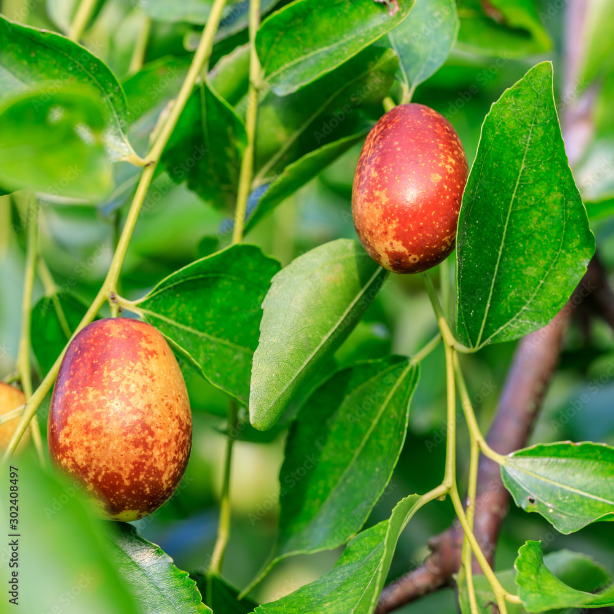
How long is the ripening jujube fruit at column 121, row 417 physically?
About 3.2 cm
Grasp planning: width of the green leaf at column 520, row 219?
About 2.1 cm
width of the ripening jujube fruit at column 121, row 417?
About 2.2 cm
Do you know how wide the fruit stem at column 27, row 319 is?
About 0.2 cm
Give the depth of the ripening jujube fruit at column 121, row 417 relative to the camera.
About 15.8 cm
